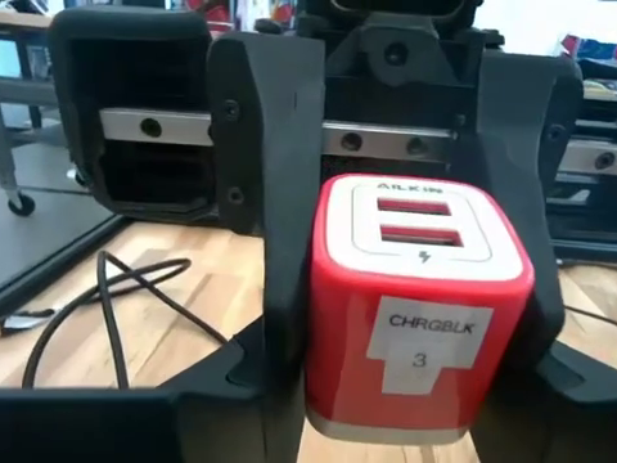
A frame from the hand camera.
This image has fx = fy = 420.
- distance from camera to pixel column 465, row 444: 27.1 cm.
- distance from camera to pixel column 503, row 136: 9.3 cm.
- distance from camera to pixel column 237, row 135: 11.4 cm.
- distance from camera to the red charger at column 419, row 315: 5.5 cm.
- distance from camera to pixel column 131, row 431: 3.6 cm.
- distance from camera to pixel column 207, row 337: 36.9 cm.
